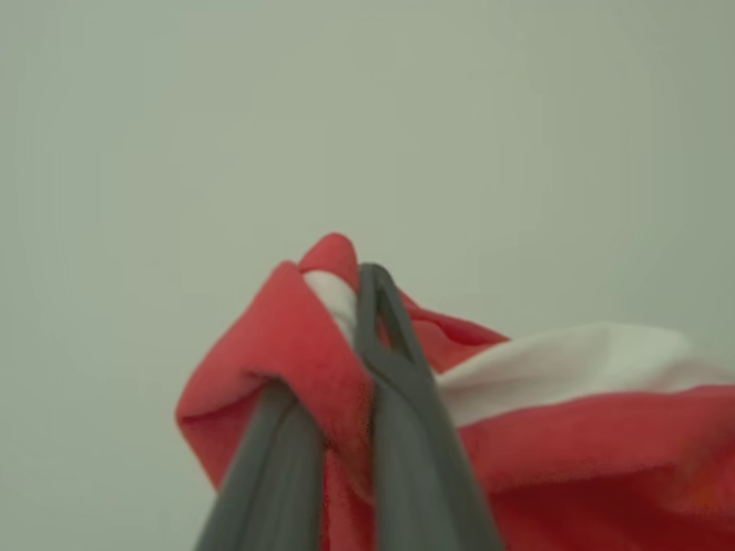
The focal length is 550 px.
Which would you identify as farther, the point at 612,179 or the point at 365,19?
the point at 612,179

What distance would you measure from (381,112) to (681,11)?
264 mm

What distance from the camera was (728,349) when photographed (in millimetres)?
488

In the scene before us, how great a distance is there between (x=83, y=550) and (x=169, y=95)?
0.935 ft

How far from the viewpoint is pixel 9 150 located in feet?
0.983

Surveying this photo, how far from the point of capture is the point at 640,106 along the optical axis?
43.2cm

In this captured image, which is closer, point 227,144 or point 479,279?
point 227,144

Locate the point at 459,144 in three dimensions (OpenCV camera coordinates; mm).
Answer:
(63, -90, 384)

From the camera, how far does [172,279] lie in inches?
12.95

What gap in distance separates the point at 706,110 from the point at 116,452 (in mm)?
506

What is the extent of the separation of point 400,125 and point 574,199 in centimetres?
14.8

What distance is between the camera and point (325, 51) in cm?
34.5

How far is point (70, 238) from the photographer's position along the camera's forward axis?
30.7 cm

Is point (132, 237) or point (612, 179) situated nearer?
point (132, 237)

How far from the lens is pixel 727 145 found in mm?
466

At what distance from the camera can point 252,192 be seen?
34.0 cm

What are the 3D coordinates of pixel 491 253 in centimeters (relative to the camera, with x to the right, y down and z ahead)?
(8.8, -1.6, 40.1)

